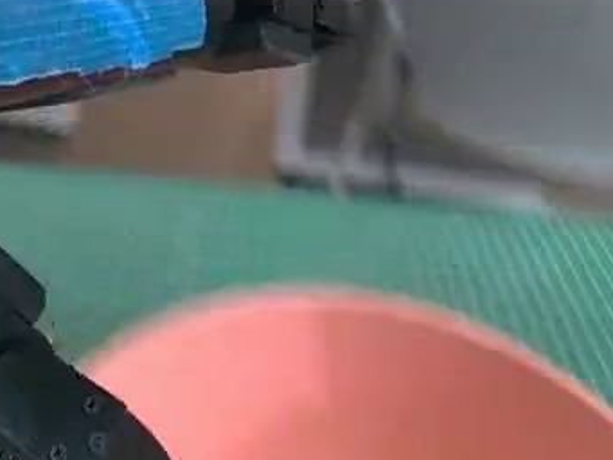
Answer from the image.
Question: For this image, determine the depth of pixel (164, 124).
A. 10 inches
B. 18 inches
C. 67 inches
D. 35 inches
Answer: C

Question: Checking: how far is pixel (358, 245) from my camera right now?
A. 32 inches
B. 18 inches
Answer: B

Question: Work out how far pixel (515, 137) is from pixel (213, 223).
A. 15 inches
B. 31 inches
C. 65 inches
Answer: B

